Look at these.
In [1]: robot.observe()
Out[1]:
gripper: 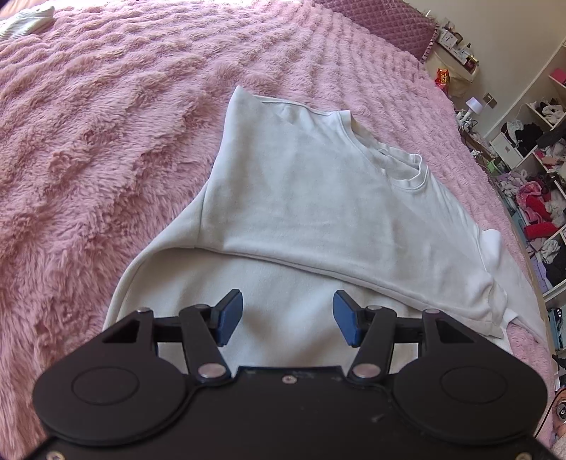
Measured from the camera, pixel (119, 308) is 126 millimeters away.
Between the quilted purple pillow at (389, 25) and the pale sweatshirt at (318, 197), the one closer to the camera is the pale sweatshirt.
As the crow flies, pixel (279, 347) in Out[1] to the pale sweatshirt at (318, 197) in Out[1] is 135 millimeters.
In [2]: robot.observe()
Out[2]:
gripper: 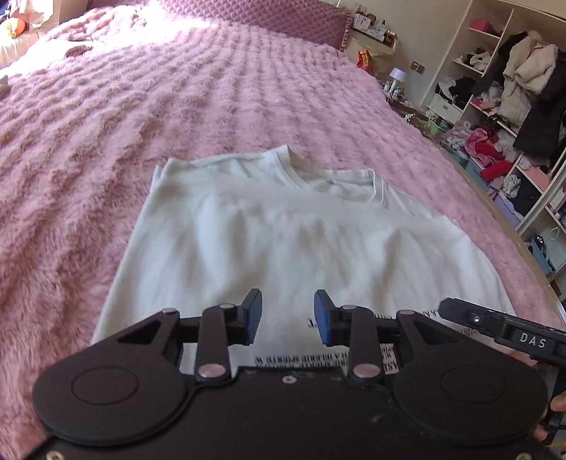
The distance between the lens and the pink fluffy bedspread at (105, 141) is 272 millimeters.
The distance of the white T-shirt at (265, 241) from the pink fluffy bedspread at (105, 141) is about 264 millimeters.
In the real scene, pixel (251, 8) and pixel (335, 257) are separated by 1819 millimeters, point to point.
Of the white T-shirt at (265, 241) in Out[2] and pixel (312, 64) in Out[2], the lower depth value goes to the white T-shirt at (265, 241) in Out[2].
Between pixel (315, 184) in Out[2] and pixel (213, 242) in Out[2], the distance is 176 millimeters.
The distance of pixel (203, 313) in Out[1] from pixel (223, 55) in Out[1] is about 431 millimeters.
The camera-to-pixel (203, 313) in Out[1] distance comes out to 96 millimeters.
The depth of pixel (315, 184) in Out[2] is 340 millimeters.
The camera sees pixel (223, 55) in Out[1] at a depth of 361 millimeters.
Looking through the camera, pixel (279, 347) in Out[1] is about 153 millimeters away.
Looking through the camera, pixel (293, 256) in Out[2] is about 229 millimeters away.
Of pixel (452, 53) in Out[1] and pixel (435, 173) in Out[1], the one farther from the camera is pixel (452, 53) in Out[1].
